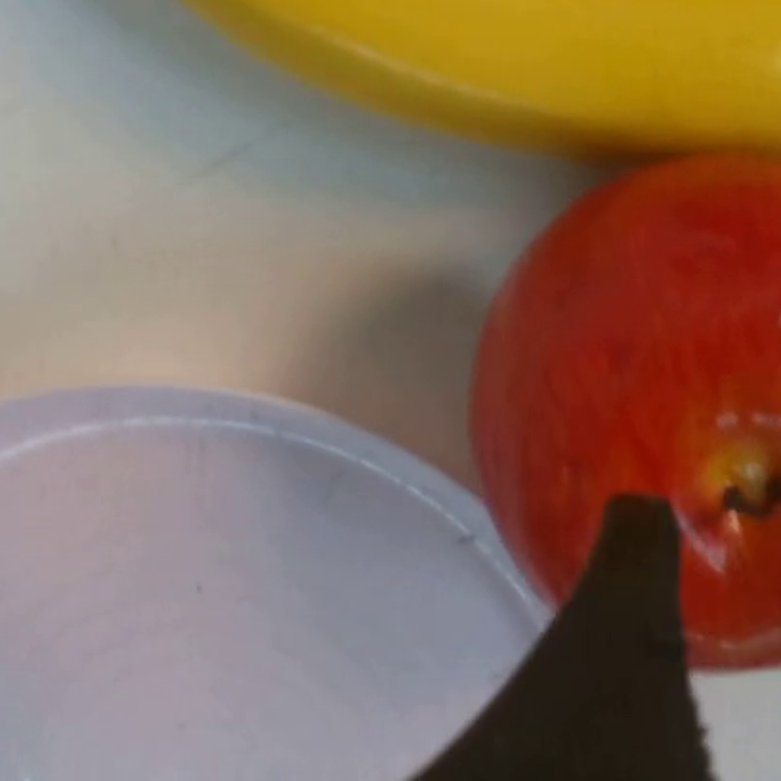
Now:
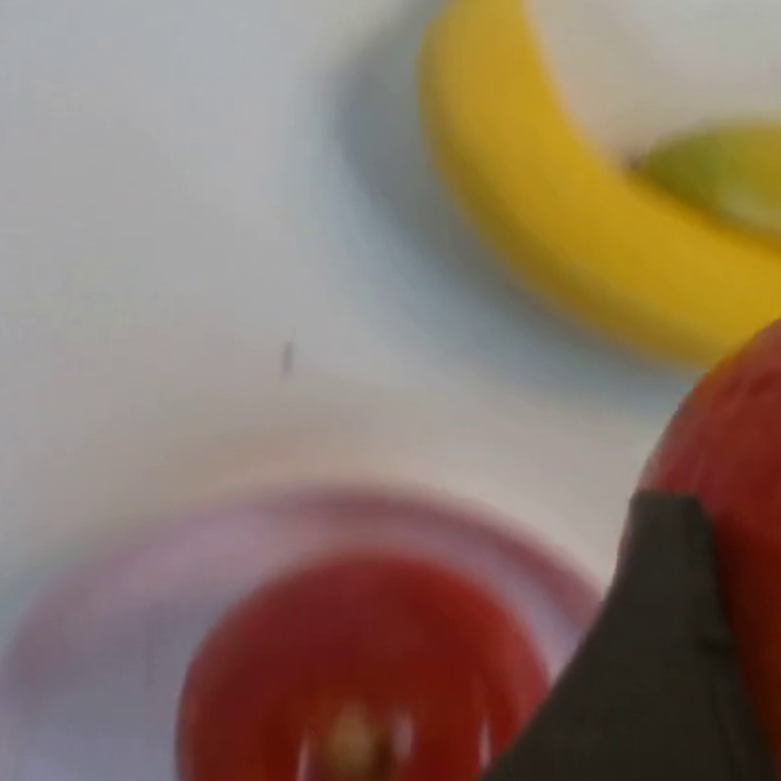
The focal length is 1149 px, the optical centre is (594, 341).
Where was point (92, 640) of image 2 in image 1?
out of view
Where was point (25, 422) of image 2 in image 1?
out of view
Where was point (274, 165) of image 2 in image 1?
out of view
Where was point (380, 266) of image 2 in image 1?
[60, 24]
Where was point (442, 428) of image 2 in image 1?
[201, 236]
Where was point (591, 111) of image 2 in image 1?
out of view
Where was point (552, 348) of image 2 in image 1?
[326, 104]
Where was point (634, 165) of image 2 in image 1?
out of view
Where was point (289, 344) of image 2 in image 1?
out of view
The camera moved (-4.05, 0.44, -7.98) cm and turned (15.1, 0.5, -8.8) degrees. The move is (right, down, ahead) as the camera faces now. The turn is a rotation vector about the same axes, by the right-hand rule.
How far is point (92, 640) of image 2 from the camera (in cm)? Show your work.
In image 1: out of view, so can't triangulate
Depth by eye ≈ 29.2 cm
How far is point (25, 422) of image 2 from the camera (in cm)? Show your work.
In image 1: out of view, so can't triangulate
Depth by eye ≈ 30.5 cm
